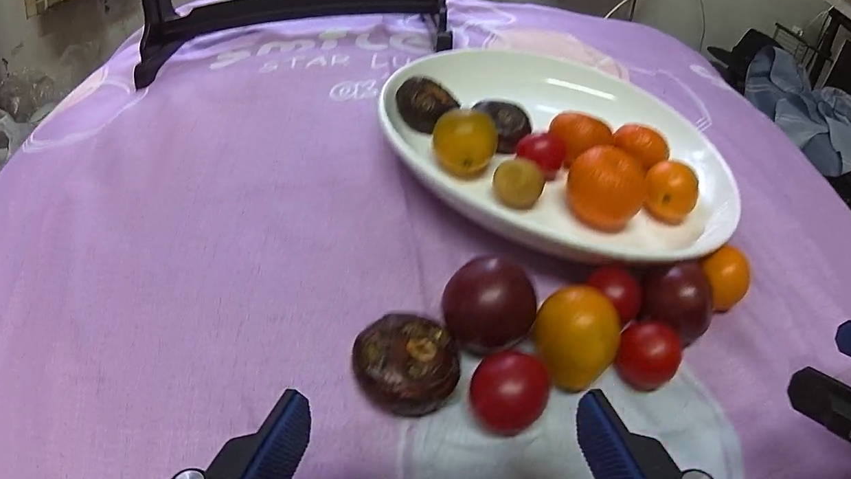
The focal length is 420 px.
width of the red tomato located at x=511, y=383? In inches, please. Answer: ~1.2 inches
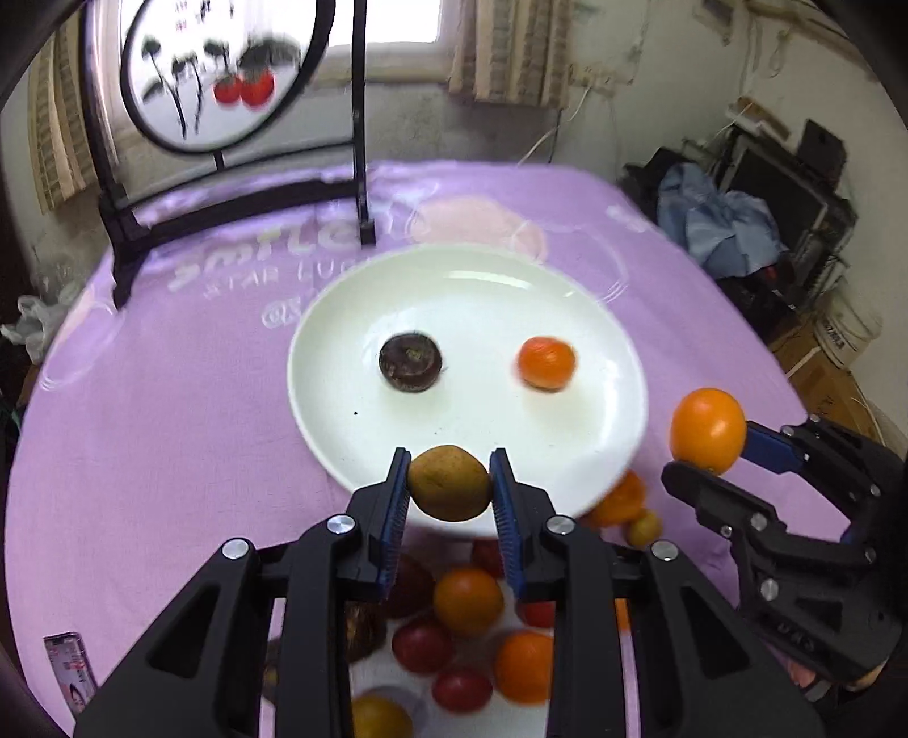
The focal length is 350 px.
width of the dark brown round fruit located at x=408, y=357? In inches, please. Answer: ~1.7 inches
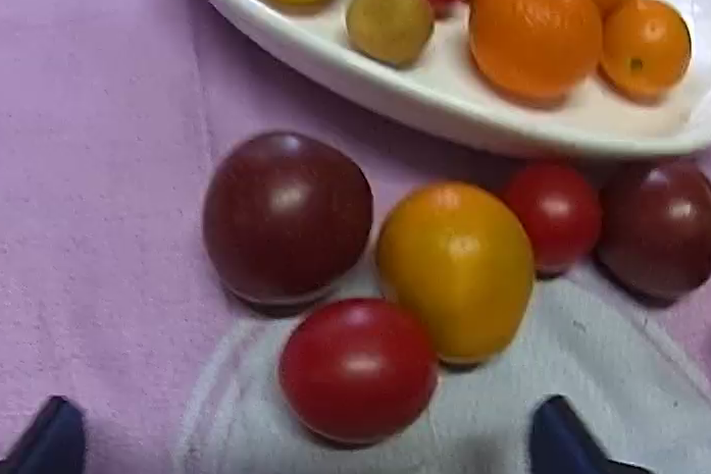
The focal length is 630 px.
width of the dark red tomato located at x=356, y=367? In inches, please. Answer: ~1.2 inches
